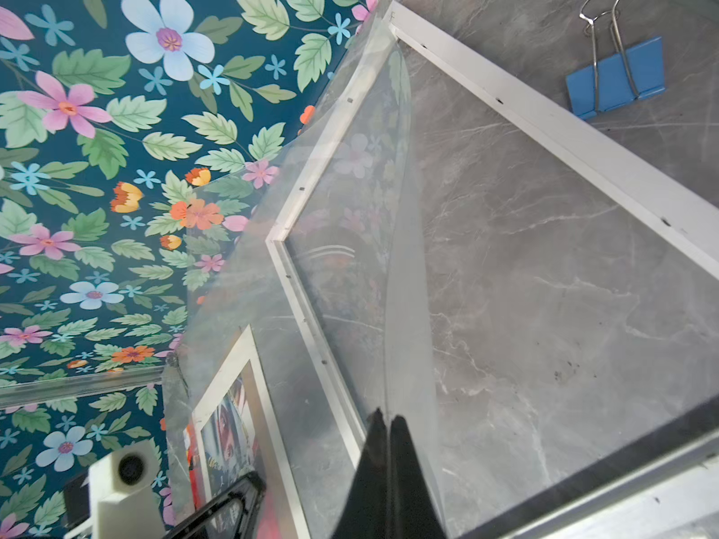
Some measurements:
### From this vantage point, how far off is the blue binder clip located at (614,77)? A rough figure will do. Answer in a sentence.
By my estimate, the blue binder clip located at (614,77) is 18 cm from the camera.

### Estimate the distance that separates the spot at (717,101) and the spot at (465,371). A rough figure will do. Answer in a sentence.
The direct distance between the spot at (717,101) and the spot at (465,371) works out to 24 cm.

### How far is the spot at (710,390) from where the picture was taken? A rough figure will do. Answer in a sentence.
The camera is separated from the spot at (710,390) by 15 cm.

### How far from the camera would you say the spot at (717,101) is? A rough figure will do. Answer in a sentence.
The spot at (717,101) lies at roughly 16 cm from the camera.

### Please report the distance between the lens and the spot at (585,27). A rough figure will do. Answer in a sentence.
The range from the camera to the spot at (585,27) is 21 cm.

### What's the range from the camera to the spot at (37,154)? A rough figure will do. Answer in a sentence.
In camera coordinates, the spot at (37,154) has a depth of 43 cm.

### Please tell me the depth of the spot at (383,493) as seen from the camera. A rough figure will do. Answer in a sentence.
Relative to the camera, the spot at (383,493) sits at a depth of 7 cm.

